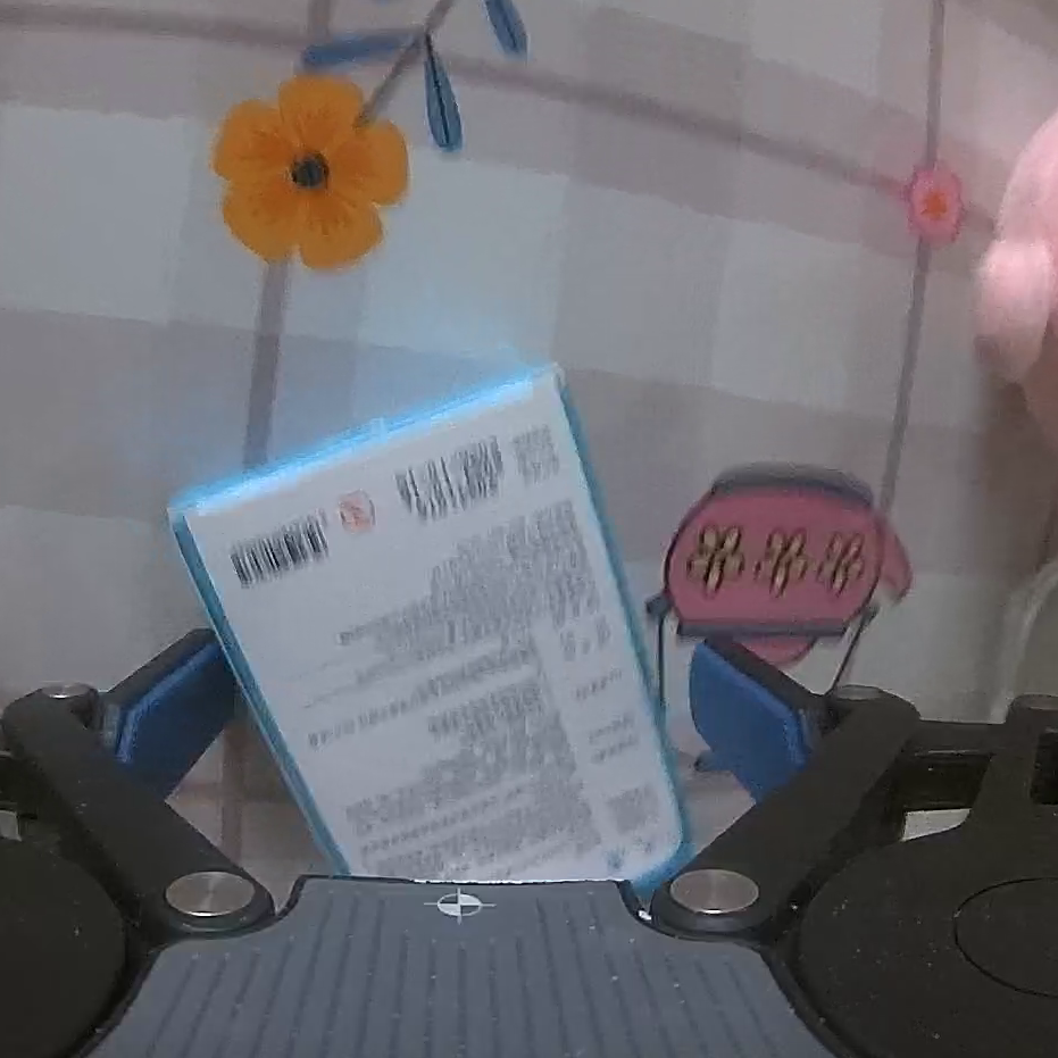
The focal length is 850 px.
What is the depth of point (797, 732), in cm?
9.2
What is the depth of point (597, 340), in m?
0.156
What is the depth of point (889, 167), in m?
0.166
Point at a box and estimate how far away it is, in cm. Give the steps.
Pixel: (413, 592)
Endpoints: (266, 737), (632, 616)
Size in the image = √((632 - 266)² + (737 - 616)²) = 385 px
Physical size ≈ 5.8 cm
Distance from the camera = focal length × physical size / size in the image = 850 × 5.8 / 385 = 12.8 cm
